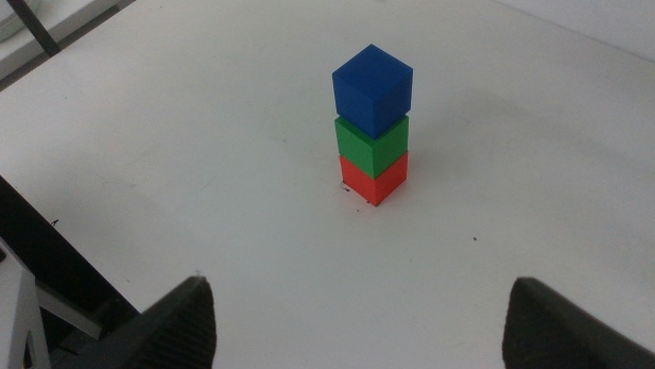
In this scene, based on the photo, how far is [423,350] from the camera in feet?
1.387

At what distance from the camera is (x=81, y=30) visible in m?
0.768

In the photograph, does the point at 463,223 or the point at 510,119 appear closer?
the point at 463,223

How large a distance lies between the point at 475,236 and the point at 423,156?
4.25 inches

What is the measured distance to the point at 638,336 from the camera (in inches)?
16.13

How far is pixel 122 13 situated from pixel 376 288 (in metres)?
0.566

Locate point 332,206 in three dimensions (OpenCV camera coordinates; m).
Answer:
(0.006, 0.024, 0.510)

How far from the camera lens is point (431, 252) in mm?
471

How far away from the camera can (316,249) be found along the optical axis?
0.486m

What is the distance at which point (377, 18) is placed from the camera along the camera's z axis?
0.660 m

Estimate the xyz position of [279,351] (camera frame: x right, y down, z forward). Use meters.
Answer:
(-0.043, 0.151, 0.436)

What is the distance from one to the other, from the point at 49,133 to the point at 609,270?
0.651 m

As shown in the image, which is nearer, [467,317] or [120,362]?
[120,362]

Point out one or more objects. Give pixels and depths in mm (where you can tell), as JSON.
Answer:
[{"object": "dark stand leg", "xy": [56, 283]}, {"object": "tower", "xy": [372, 122], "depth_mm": 405}]

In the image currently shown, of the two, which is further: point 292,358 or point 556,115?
point 556,115

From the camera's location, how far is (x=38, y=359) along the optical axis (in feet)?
1.675

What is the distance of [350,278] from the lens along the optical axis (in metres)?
0.466

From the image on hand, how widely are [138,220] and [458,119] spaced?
37.6 cm
